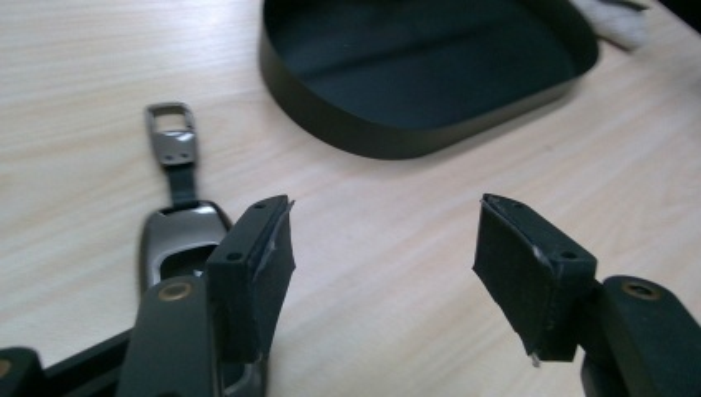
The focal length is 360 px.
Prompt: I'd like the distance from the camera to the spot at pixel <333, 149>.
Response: The estimated depth of the spot at pixel <333, 149> from the camera is 20.5 cm.

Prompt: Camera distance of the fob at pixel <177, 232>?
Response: The fob at pixel <177, 232> sits 14.1 cm from the camera.

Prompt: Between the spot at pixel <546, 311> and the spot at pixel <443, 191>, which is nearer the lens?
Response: Of the spot at pixel <443, 191> and the spot at pixel <546, 311>, the camera is closer to the spot at pixel <546, 311>.

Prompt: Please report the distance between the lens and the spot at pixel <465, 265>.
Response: Relative to the camera, the spot at pixel <465, 265> sits at a depth of 19.2 cm.

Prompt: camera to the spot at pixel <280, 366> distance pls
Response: The distance from the camera to the spot at pixel <280, 366> comes out to 14.5 cm.

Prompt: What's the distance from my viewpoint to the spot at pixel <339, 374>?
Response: In camera coordinates, the spot at pixel <339, 374> has a depth of 15.0 cm.

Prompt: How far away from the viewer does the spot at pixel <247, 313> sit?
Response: The spot at pixel <247, 313> appears at a camera distance of 7.0 cm.

